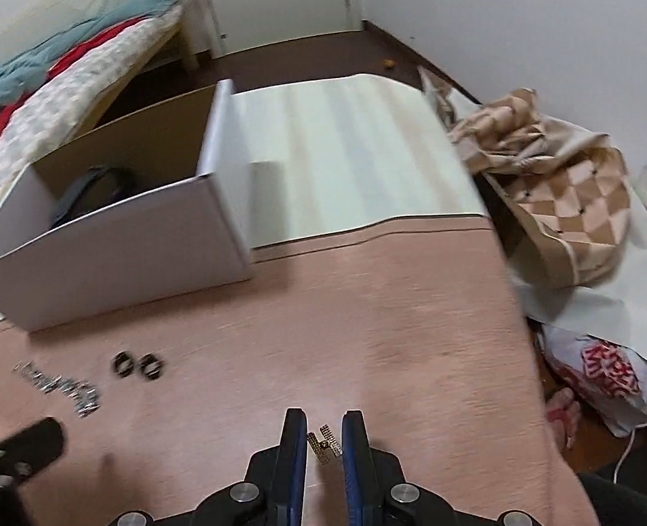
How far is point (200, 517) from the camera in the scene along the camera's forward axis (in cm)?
5.7

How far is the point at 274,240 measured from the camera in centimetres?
21.1

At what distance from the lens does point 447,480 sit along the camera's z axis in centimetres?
11.8

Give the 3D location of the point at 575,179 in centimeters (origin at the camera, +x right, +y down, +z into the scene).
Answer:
(43.4, -16.6, 52.2)

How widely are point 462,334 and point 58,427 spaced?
18.2cm

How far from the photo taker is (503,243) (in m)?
0.627

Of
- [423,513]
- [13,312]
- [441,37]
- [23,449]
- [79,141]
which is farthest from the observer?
[441,37]

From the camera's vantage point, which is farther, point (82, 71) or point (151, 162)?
point (82, 71)

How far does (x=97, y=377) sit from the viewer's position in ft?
0.544

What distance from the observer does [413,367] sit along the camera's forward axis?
0.497ft

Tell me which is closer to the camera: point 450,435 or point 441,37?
point 450,435

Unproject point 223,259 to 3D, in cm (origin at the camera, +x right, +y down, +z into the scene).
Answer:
(-5.0, -0.2, 17.9)

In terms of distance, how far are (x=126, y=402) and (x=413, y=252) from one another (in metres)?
0.168

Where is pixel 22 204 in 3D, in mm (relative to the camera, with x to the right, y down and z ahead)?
(-225, -57, 207)

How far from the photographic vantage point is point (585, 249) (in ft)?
1.441

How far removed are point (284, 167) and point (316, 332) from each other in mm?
136

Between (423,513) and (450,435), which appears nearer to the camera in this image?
(423,513)

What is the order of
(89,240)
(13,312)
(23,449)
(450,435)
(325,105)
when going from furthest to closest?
(325,105) > (13,312) > (89,240) > (450,435) > (23,449)

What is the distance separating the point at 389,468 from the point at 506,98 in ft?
2.263

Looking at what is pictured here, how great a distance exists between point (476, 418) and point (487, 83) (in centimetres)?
115.9

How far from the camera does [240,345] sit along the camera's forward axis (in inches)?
6.65

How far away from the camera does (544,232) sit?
0.467 meters

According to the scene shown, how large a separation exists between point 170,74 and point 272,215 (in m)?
2.270
